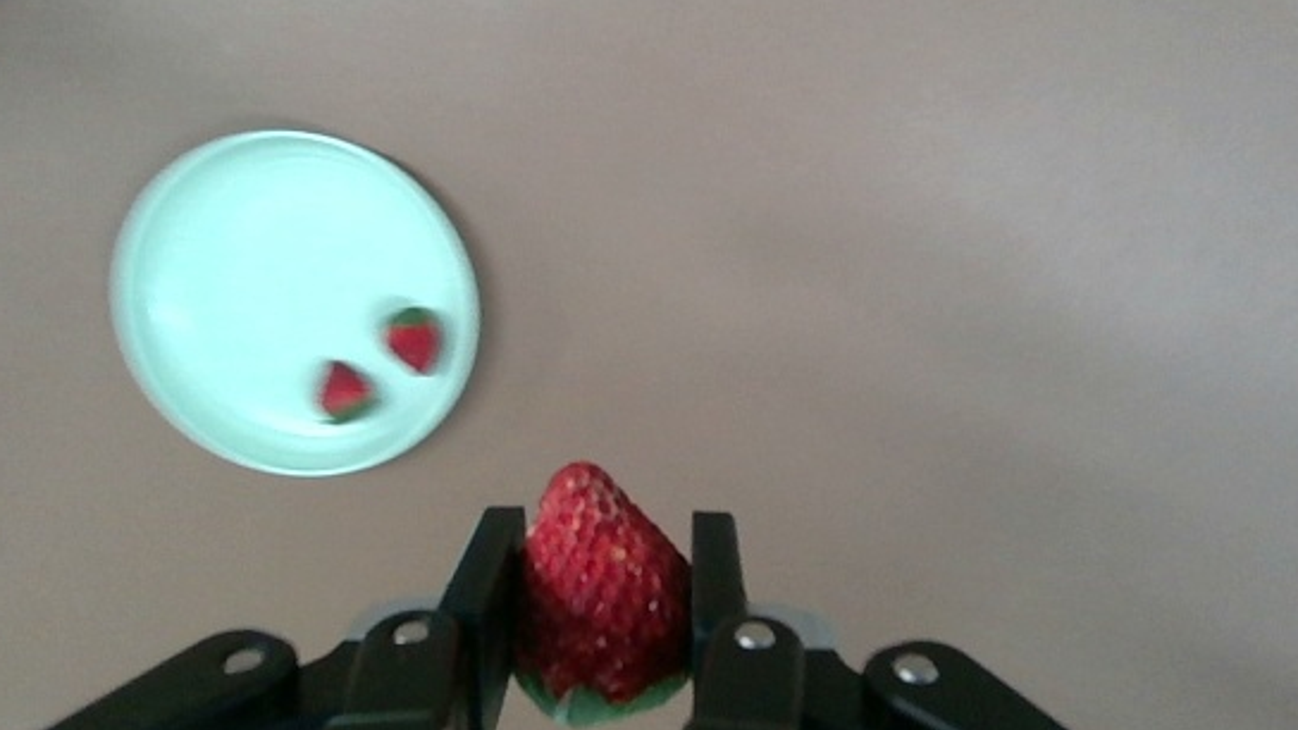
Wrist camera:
estimated width of the mint-green plate = 0.203 metres
direct distance the small red strawberry at column 413, row 335–the mint-green plate at column 270, row 251 = 0.099 metres
